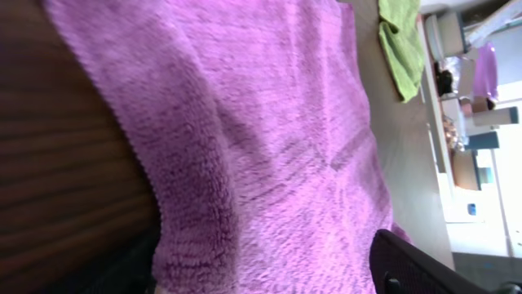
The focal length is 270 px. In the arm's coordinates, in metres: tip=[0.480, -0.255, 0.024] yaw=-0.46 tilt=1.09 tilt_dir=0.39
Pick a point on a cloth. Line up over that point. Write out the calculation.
Cloth: pixel (225, 76)
Spot straight below the gripper: (200, 236)
Error right in the image ~ 0.007 m
Error up in the image ~ 0.080 m
Image right, in the arm's axes = (cos(yaw), sin(yaw)) = (cos(-0.46), sin(-0.46)) = (0.896, -0.444)
Image up, in the arm's axes = (-sin(yaw), cos(yaw)) = (0.444, 0.896)
Move = error right * image right + error up * image up = 0.007 * (0.896, -0.444) + 0.080 * (0.444, 0.896) = (0.042, 0.069) m
New position = tip + move = (0.480, -0.255) + (0.042, 0.069) = (0.522, -0.186) m
Length of the move = sqrt(0.042**2 + 0.069**2) = 0.081 m
Lined up already (within 0.02 m)? 0.081 >= 0.02, so no
